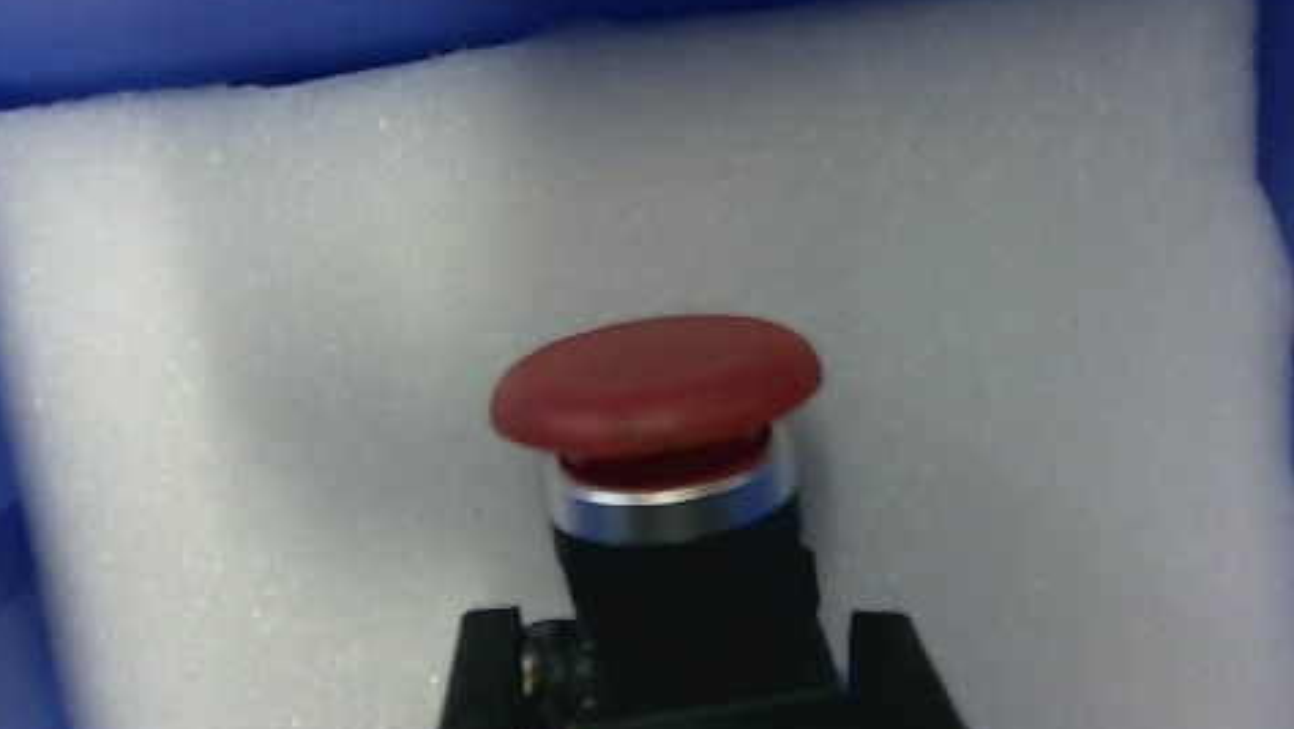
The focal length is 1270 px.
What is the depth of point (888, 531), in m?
0.173
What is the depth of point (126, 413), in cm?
16.9
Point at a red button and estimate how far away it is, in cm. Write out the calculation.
Location: (612, 399)
Opposite edges: (496, 425), (820, 379)
Size in the image = √((820 - 496)² + (425 - 379)²) = 327 px
Physical size ≈ 3.8 cm
Distance = focal length · physical size / size in the image = 1270 · 3.8 / 327 = 14.8 cm
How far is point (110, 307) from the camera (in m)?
0.168
